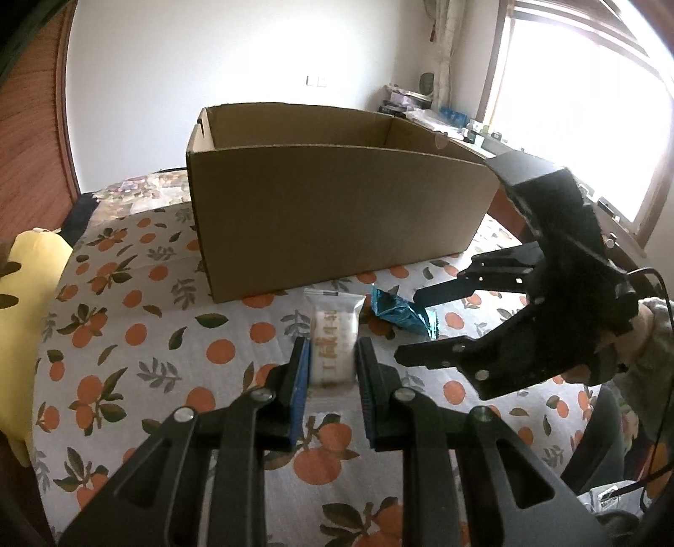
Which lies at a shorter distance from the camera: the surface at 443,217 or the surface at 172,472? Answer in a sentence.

The surface at 172,472 is closer.

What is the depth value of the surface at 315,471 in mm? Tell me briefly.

117 mm or so.

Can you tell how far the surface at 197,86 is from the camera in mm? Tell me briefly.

About 1181 mm.

